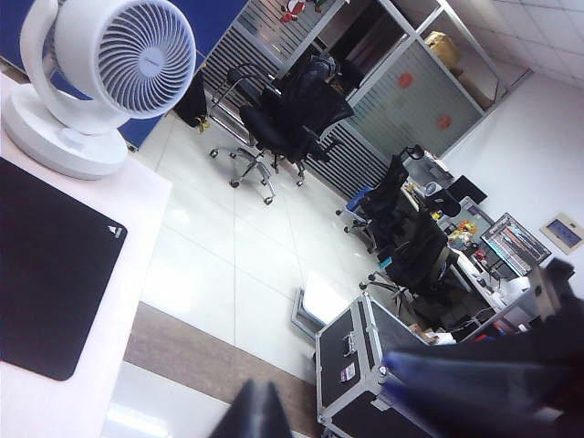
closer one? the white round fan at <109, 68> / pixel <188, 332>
The white round fan at <109, 68> is closer to the camera.
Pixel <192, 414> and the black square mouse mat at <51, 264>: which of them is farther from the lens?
I think pixel <192, 414>.
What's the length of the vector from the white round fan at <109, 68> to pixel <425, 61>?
My estimate is 4.428 meters.
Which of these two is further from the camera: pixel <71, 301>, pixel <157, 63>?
It would be pixel <157, 63>.
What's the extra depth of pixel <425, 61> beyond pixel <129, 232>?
Close to 3.757 meters.
